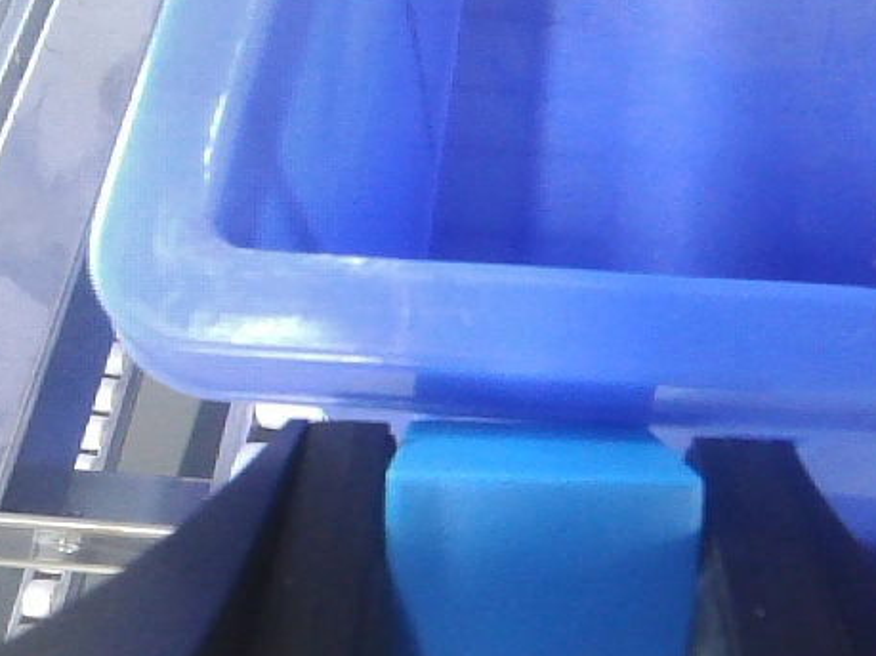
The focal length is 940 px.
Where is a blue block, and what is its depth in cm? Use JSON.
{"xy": [541, 590], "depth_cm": 10.0}
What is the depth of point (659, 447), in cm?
11.5
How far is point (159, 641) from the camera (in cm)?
7.2
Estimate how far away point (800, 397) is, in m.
0.127
